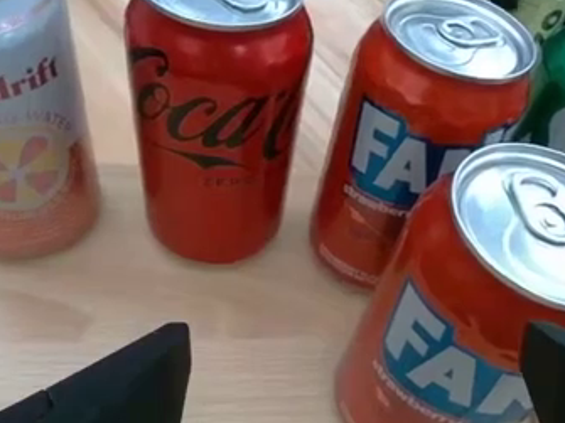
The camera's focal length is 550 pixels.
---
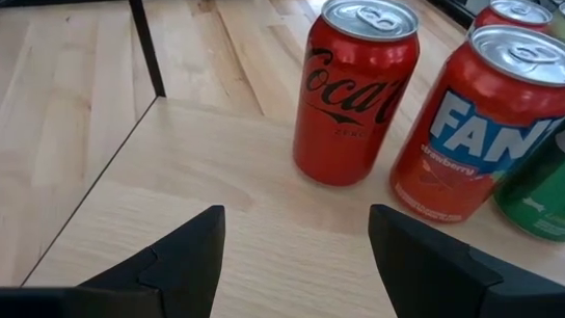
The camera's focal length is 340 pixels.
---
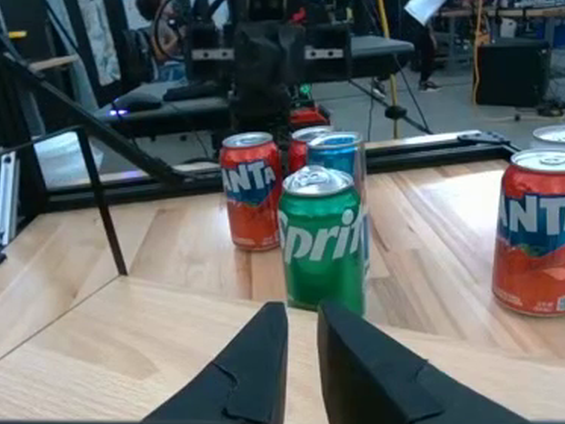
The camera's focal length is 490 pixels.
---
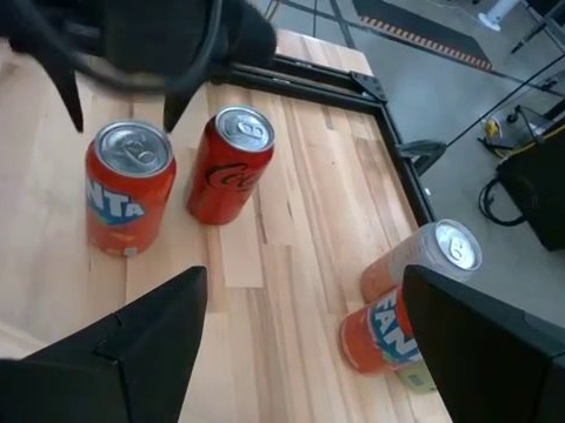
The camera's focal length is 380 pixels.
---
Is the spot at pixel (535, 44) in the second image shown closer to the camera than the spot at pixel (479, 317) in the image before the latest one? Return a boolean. True
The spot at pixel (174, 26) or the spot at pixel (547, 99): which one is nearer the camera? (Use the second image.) spot at pixel (547, 99)
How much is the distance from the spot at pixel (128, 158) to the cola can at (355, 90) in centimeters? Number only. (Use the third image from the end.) 18.3
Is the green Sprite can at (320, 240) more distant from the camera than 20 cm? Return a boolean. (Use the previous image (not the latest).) True
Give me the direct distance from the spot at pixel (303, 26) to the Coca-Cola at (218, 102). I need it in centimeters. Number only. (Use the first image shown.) 3.8
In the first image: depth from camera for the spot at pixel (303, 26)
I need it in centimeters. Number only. 18.7
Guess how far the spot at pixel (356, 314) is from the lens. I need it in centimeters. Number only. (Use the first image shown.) 25.0
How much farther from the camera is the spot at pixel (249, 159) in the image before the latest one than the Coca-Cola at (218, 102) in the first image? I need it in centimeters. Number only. 32.3
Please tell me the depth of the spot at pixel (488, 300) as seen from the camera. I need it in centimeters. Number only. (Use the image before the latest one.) 42.1
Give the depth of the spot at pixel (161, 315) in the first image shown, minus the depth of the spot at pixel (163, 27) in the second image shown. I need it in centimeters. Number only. -25.7
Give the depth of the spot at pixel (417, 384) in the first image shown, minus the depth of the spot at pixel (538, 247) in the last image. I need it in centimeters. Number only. -198.4
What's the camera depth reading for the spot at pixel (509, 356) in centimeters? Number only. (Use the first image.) 12.9
